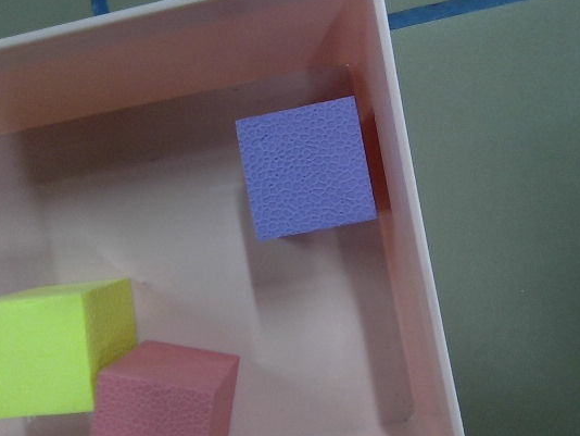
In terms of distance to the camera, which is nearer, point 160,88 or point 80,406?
point 80,406

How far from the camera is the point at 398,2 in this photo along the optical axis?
30.4cm

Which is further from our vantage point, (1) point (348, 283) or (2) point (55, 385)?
(1) point (348, 283)

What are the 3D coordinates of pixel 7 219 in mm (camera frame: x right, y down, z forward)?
(-182, 1, 329)

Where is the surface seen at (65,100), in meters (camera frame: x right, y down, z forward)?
(-0.128, -0.067, 0.292)

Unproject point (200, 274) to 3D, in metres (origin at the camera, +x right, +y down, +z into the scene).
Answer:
(-0.056, 0.035, 0.316)

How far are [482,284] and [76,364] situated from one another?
0.231m

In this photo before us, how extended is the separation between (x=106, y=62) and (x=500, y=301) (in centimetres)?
25.6

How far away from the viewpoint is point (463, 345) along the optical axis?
0.300m

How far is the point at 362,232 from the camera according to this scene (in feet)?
1.000

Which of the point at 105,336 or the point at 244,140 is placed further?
the point at 105,336

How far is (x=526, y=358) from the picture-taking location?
29.6cm

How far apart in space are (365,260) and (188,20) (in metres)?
0.166

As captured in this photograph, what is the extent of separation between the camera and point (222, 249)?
0.314 metres

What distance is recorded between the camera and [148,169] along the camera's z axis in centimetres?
31.9

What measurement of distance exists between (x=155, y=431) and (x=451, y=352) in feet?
0.567

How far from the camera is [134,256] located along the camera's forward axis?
12.61 inches

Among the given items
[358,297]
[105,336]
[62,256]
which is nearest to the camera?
[105,336]

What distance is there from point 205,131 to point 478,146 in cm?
16.7

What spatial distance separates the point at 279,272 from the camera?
1.018 ft

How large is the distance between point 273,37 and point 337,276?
0.467 feet

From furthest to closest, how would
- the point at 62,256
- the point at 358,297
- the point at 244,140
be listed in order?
the point at 62,256 → the point at 358,297 → the point at 244,140

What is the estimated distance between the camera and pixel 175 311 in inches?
12.50
